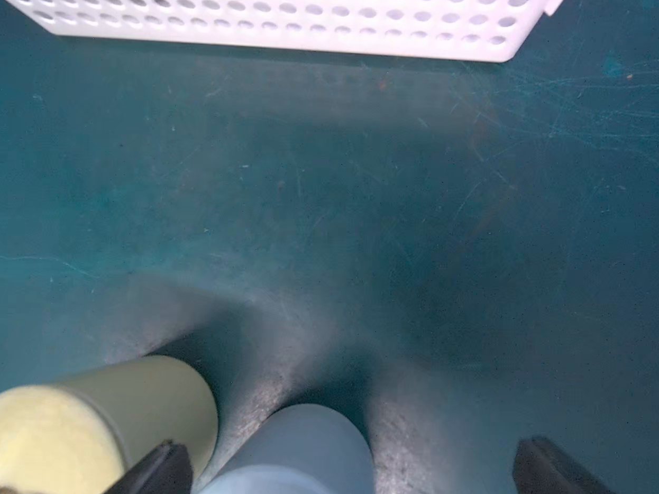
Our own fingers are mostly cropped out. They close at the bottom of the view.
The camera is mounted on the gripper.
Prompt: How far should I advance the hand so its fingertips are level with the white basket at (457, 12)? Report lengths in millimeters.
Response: Around 164mm

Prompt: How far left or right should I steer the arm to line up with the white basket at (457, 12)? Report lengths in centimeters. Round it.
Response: Right: 6cm

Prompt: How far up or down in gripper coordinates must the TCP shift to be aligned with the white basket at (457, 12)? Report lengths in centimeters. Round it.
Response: Up: 12cm

